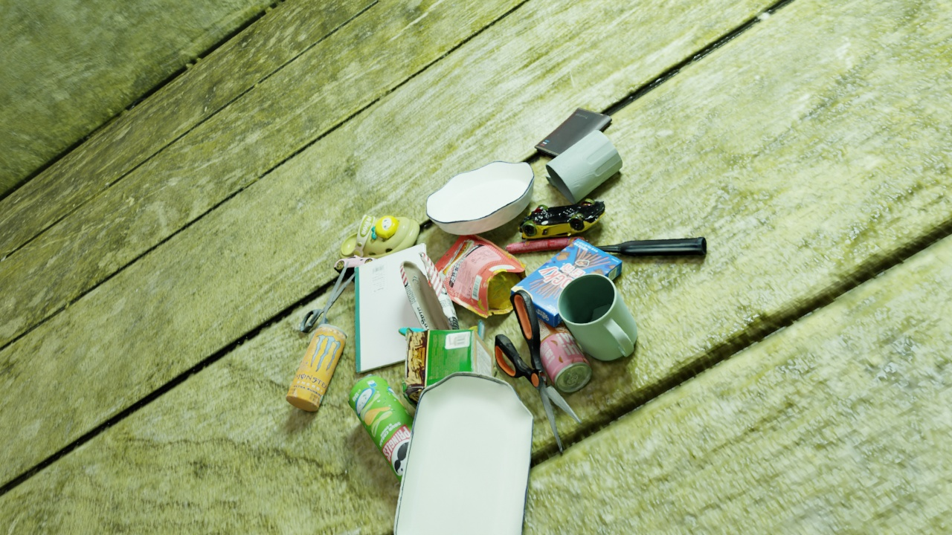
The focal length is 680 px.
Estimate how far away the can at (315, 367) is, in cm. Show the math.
Edges: (334, 325), (299, 408)
Actual span across the view: about 15.6 cm
Span in pixels = sqrt((334 - 299)^2 + (408 - 325)^2) = 90 px
Distance from the camera = focal length * actual span / span in pixels = 680 * 15.6 / 90 = 117.9 cm
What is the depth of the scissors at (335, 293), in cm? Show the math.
Edges: (352, 266), (306, 333)
Actual span across the view: about 15.2 cm
Span in pixels = sqrt((352 - 306)^2 + (333 - 266)^2) = 81 px
Distance from the camera = focal length * actual span / span in pixels = 680 * 15.2 / 81 = 127.6 cm
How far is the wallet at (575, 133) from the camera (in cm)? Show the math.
Edges: (538, 150), (604, 114)
Actual span across the view: about 14.1 cm
Span in pixels = sqrt((604 - 538)^2 + (150 - 114)^2) = 75 px
Distance from the camera = focal length * actual span / span in pixels = 680 * 14.1 / 75 = 127.8 cm
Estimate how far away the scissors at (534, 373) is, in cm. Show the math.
Edges: (518, 290), (561, 450)
Actual span across the view: about 23.0 cm
Span in pixels = sqrt((561 - 518)^2 + (450 - 290)^2) = 166 px
Distance from the camera = focal length * actual span / span in pixels = 680 * 23.0 / 166 = 94.2 cm
